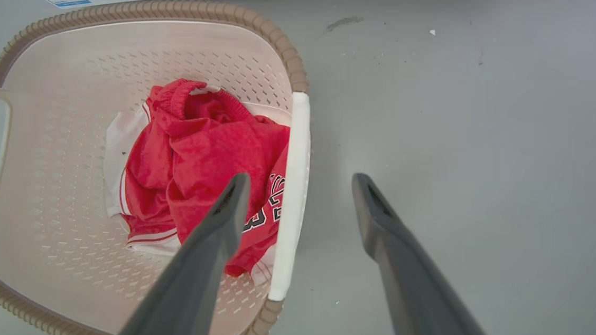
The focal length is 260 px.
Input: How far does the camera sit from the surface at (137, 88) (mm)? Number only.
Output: 332
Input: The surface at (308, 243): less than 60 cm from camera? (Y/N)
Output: Y
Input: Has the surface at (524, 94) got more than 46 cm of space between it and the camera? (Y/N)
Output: N
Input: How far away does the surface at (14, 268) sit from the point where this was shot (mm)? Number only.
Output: 223
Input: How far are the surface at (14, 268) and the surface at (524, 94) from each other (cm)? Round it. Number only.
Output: 54
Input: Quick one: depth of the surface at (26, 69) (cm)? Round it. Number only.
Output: 24
